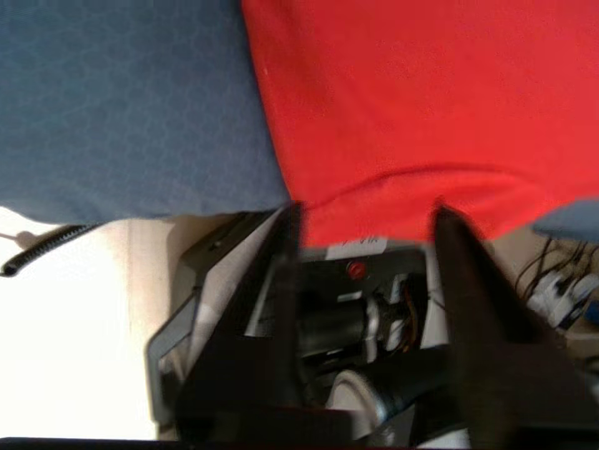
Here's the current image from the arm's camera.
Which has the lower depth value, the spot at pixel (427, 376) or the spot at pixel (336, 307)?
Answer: spot at pixel (427, 376)
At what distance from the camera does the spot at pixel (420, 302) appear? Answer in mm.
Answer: 692
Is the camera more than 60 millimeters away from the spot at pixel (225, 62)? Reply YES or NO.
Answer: YES.
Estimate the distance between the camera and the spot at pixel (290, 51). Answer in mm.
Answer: 147
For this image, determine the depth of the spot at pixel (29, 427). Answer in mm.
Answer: 770
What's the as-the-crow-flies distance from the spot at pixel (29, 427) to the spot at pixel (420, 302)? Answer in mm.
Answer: 740
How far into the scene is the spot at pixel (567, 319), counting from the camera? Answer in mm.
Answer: 1180
